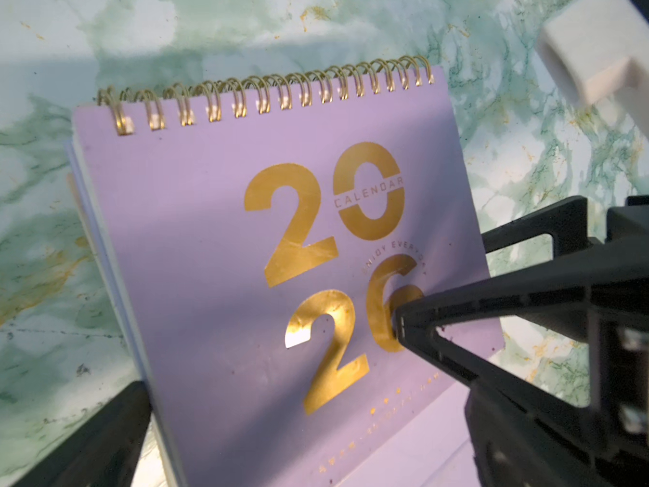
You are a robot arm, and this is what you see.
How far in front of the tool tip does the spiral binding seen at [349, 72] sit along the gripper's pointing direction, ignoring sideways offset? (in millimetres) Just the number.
77
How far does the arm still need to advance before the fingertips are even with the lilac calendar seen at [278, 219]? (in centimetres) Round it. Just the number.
3
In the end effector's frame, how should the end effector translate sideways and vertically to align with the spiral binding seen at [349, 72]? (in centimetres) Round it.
right: 2; up: 8
